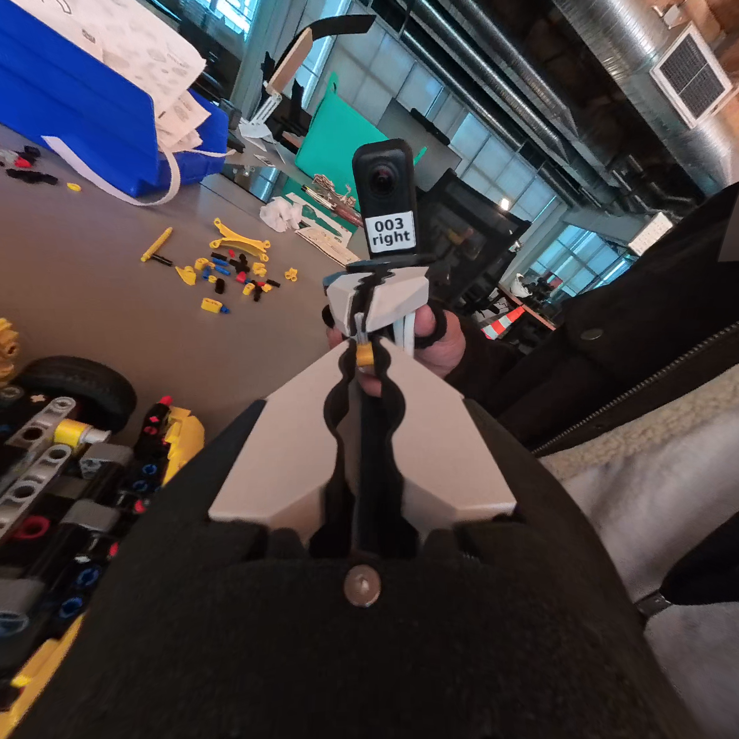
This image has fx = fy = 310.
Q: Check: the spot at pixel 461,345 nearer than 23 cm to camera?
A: no
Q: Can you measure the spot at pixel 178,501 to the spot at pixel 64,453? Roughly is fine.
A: As the crow flies, the spot at pixel 178,501 to the spot at pixel 64,453 is 0.10 m.
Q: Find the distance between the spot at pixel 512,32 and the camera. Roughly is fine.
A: From where the picture was taken, the spot at pixel 512,32 is about 4.01 m away.
